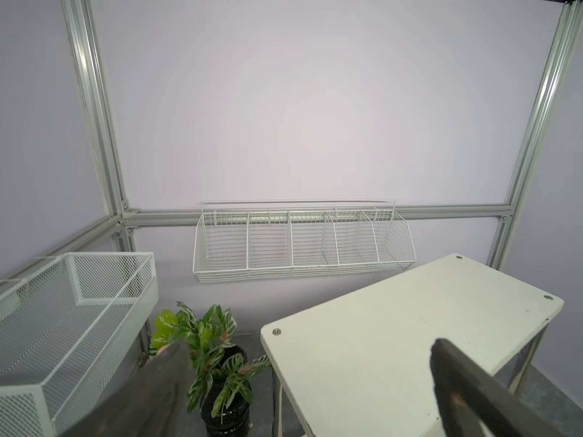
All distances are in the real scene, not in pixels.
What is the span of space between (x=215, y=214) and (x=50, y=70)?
0.393 m

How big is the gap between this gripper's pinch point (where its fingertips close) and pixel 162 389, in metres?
0.049

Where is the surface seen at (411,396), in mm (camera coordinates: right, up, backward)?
(130, -180, -259)

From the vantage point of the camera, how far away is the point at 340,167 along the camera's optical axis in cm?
68.2

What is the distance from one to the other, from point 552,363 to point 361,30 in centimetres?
101.4

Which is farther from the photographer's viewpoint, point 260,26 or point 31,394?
point 260,26

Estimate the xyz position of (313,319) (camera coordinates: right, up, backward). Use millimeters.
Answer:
(34, -141, -367)

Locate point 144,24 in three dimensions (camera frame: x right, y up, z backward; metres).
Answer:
(-0.311, 0.387, -0.535)

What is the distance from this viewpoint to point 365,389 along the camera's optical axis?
269 mm

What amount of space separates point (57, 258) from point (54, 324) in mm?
103

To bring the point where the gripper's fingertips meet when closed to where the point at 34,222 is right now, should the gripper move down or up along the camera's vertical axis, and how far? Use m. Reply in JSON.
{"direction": "up", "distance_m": 0.043}

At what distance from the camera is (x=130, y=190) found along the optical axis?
64.1 centimetres

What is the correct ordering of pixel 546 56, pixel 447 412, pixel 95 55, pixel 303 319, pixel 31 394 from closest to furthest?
pixel 447 412 → pixel 31 394 → pixel 303 319 → pixel 95 55 → pixel 546 56

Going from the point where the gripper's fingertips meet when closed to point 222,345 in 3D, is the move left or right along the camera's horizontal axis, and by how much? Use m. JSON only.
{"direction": "left", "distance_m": 0.124}

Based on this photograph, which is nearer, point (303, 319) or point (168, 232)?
point (303, 319)

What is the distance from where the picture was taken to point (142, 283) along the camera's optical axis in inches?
19.40

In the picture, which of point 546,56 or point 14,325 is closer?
point 14,325

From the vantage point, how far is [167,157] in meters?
0.624

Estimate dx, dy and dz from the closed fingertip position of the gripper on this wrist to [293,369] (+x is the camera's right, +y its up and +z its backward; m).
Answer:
(-0.003, -0.118, -0.198)

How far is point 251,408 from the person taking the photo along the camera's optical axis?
0.599 metres

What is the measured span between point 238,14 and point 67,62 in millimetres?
353

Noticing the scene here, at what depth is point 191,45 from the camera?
0.555 meters

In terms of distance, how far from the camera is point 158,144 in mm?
613

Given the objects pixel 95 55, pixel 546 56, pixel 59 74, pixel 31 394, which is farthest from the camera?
pixel 546 56

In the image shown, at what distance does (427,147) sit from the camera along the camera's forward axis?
27.22 inches

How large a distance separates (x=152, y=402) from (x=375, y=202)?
0.719 metres

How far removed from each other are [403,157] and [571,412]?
729mm
